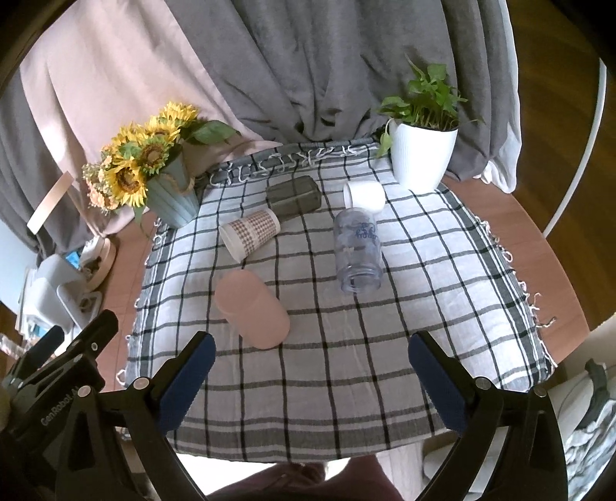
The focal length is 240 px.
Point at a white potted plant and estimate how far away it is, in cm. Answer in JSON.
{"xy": [423, 154], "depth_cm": 36.8}
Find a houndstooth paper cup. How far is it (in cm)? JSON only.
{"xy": [250, 233], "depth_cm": 37.5}
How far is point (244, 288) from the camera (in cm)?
25.1
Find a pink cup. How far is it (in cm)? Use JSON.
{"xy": [250, 308], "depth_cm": 23.9}
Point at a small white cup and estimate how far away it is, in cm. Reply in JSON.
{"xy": [364, 196], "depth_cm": 38.2}
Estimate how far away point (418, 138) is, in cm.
34.3
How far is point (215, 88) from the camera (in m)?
0.42
